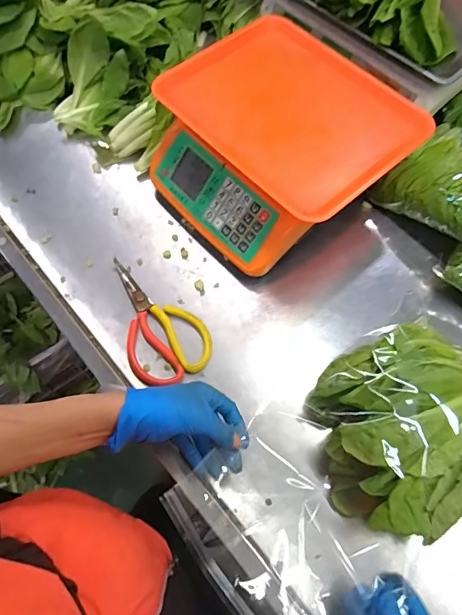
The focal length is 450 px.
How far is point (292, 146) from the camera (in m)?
0.522
